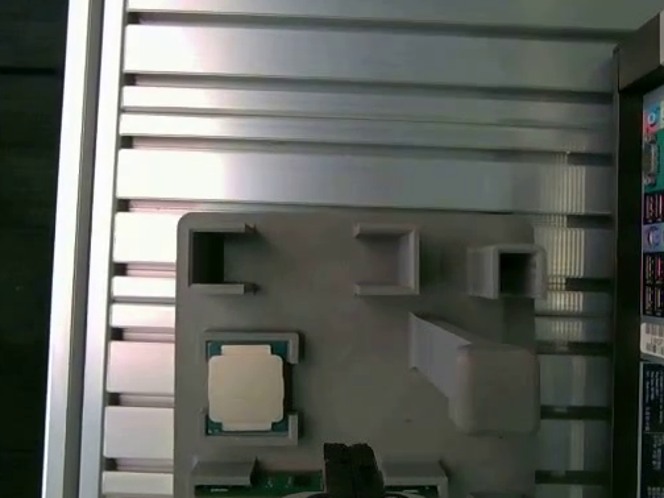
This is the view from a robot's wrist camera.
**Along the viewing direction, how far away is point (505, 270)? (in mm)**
I'd say 309 millimetres.

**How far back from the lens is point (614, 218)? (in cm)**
Approximately 31.4 centimetres.

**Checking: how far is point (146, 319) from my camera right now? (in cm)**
It's 32.1 centimetres away.

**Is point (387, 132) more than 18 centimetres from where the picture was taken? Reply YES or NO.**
YES

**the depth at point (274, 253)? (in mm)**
The depth is 316 millimetres.

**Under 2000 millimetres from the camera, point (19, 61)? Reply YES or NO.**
YES

